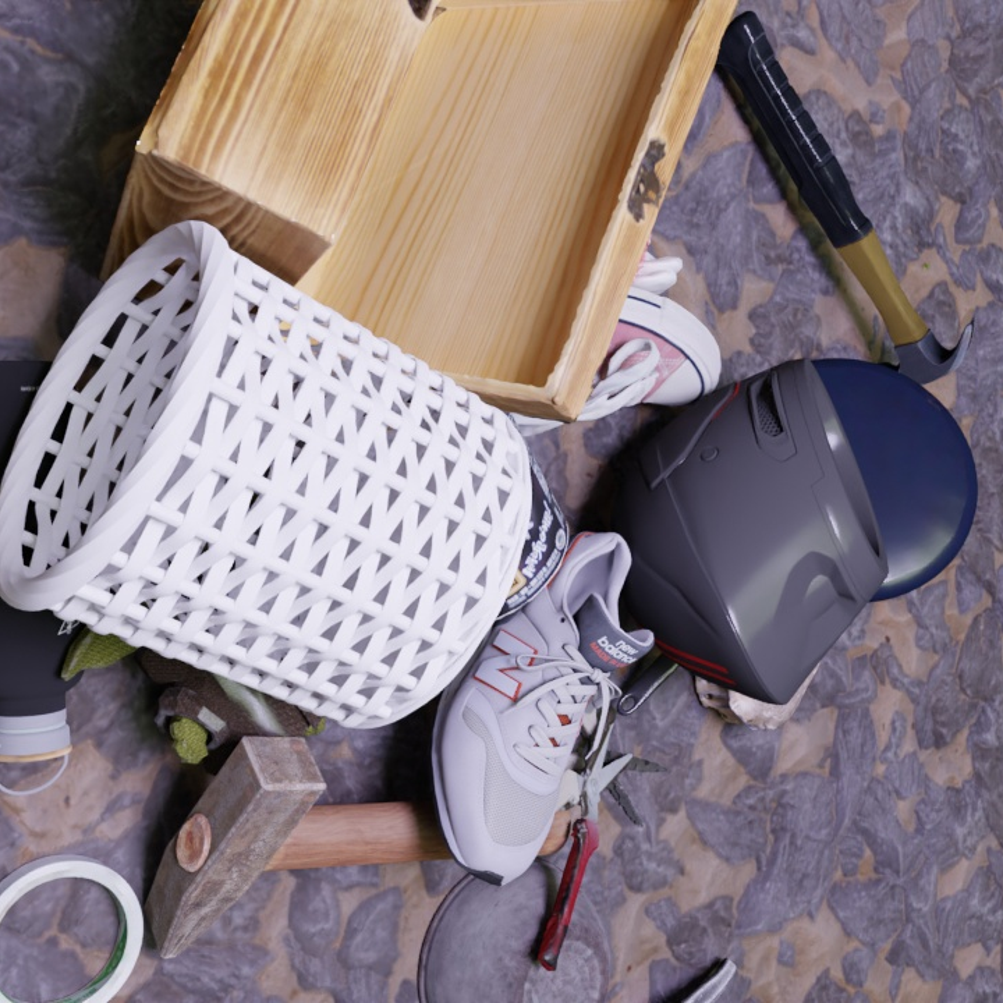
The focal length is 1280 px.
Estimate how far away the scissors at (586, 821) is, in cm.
85.8
